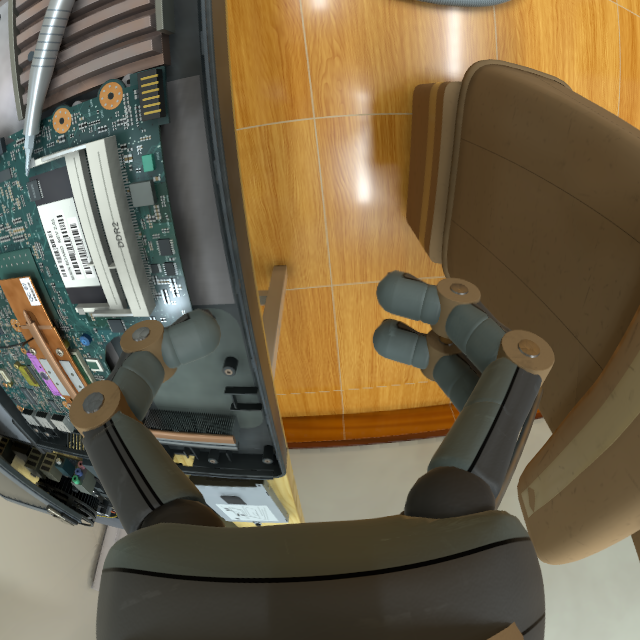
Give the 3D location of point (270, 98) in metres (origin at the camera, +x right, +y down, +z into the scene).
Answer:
(-0.121, -0.543, 0.679)

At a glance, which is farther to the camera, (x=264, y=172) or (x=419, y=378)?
(x=419, y=378)

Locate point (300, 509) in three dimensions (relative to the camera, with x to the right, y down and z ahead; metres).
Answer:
(-0.023, 0.226, 0.349)

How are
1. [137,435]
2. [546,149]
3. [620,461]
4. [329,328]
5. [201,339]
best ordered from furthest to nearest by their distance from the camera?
[329,328], [546,149], [620,461], [201,339], [137,435]

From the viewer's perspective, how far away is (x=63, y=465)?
25.2 cm

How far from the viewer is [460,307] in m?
0.084

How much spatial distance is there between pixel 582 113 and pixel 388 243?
0.691 m

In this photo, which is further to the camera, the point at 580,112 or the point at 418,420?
the point at 418,420

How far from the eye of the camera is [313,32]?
1.885 feet

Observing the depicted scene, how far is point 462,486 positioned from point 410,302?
5.8 cm

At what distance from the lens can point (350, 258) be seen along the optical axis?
96.2 centimetres

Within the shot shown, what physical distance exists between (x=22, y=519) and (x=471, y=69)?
5.011 ft

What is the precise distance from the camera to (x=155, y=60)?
0.248ft

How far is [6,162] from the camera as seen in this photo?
8.4cm

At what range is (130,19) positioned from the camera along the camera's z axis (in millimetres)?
64

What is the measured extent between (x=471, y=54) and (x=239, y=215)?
2.938ft

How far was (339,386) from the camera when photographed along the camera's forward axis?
131.0 cm

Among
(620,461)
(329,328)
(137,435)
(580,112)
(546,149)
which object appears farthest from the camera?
(329,328)

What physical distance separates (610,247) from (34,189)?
440mm

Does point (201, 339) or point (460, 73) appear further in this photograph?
point (460, 73)

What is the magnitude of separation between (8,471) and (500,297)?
68.5cm

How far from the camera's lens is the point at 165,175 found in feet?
0.327

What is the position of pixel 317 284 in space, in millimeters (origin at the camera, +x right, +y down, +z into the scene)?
(-8, -110, 1017)
